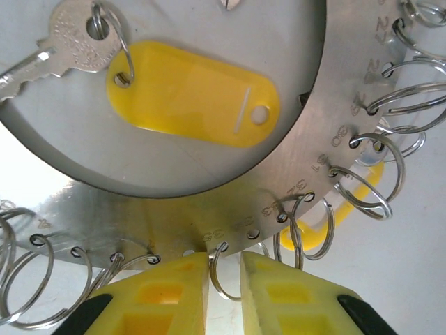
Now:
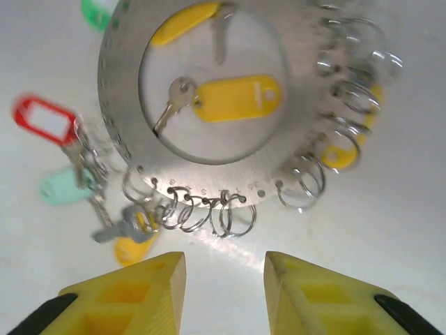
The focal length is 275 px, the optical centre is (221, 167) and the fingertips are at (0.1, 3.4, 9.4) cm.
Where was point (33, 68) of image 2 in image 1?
out of view
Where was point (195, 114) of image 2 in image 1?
[107, 98]
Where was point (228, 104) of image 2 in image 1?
[185, 103]
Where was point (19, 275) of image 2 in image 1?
out of view
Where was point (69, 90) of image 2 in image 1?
out of view
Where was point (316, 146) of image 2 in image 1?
[296, 207]
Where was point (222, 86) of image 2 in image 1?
[186, 64]
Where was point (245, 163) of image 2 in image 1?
[180, 206]
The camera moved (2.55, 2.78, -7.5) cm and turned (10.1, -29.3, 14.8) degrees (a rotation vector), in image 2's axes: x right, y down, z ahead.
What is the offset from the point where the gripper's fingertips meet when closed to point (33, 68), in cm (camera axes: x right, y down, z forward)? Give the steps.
Same point in image 1: out of view, so can't triangulate
Estimated depth ≈ 17.5 cm
Right of the camera ≈ -12.1 cm
Down from the camera ≈ -6.4 cm
Offset = (right, down, depth) − fingertips = (-12.1, -6.4, 17.5) − (0.1, 3.4, 9.4) = (-12.2, -9.8, 8.1) cm
Between the fingers? no
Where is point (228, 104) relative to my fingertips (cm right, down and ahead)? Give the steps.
Same point in image 1: (185, 103)
Lens distortion: small
With the camera's turn undone = (185, 103) rotated by (-10.1, 29.3, -14.8) degrees = (319, 144)
Parallax in x = 319 − 228 = 91 px
Pixels from centre = 319 − 221 = 98 px
Depth = (focal length × move right − pixels from centre × move ahead) ÷ parallax = (275 × 2.55 − 98 × (-7.5)) ÷ 91 = (701.25 − (-735)) ÷ 91 = 1436.25 ÷ 91 = 15.8 cm
Right of the camera = (x − centre x) × depth ÷ focal length = (228 − 221) × 15.8 ÷ 275 = 0.4 cm
Down from the camera = (y − centre y) × depth ÷ focal length = (104 − 167) × 15.8 ÷ 275 = -3.6 cm
Offset = (right, down, depth) − fingertips = (0.4, -3.6, 15.8) − (0.1, 3.4, 9.4) = (0.3, -7.0, 6.4) cm
Between the fingers? no
